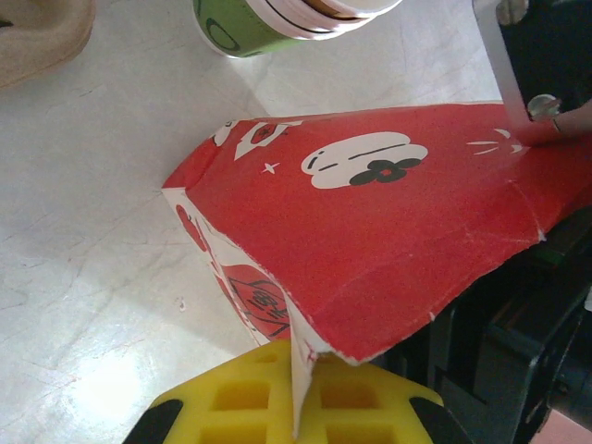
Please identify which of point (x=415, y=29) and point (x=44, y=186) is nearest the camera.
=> point (x=44, y=186)
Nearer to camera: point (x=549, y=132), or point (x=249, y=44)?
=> point (x=549, y=132)
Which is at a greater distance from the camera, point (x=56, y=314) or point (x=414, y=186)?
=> point (x=56, y=314)
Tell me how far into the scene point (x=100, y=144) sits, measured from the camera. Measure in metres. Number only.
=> 0.243
